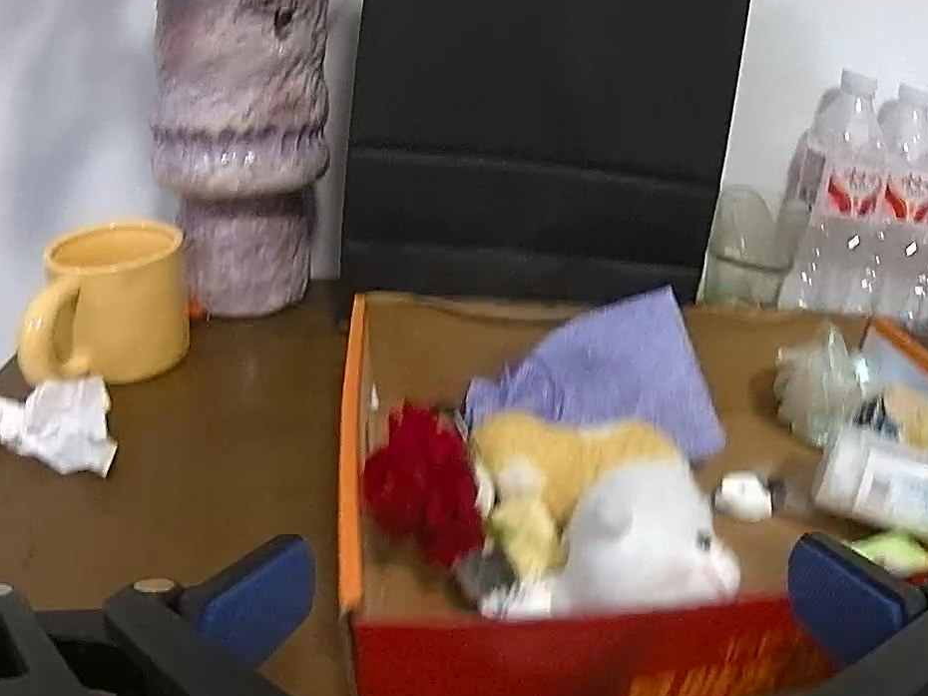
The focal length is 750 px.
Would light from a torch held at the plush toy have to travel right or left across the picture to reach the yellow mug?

left

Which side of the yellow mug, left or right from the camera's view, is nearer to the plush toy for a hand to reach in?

right

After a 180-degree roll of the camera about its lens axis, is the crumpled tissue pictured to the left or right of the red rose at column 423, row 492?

right

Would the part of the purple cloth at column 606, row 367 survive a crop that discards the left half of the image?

yes

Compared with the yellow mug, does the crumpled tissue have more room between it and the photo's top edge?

yes

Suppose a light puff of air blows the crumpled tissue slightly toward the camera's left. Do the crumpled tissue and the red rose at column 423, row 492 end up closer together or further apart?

further apart

